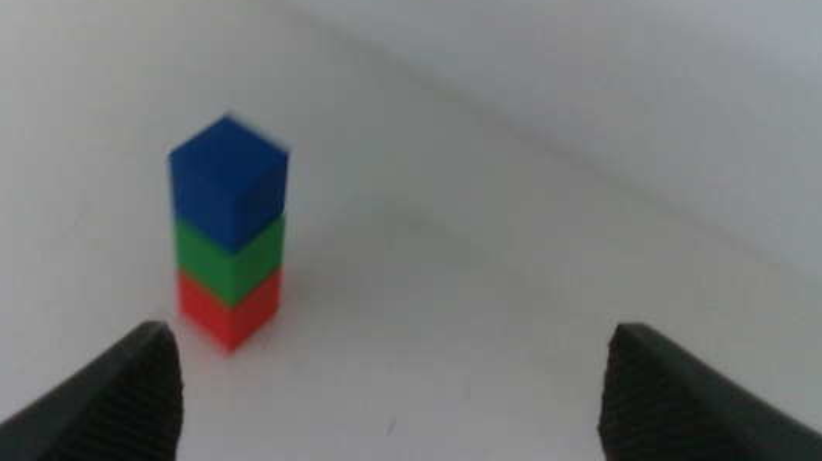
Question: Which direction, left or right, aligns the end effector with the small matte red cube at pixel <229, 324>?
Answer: left

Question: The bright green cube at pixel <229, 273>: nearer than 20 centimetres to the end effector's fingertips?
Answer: no

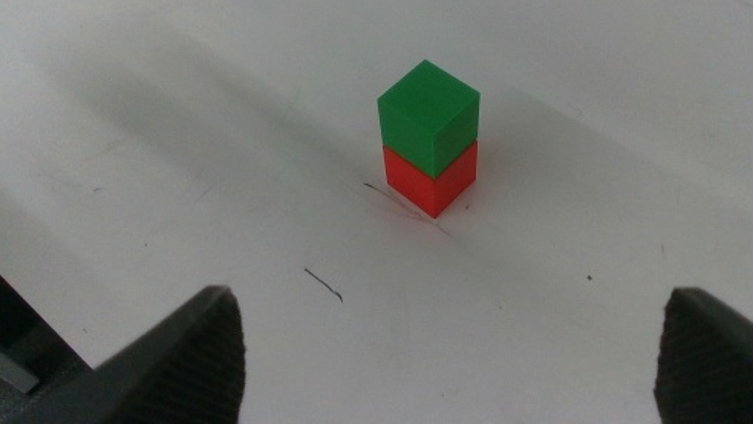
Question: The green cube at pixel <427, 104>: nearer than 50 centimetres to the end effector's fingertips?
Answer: yes

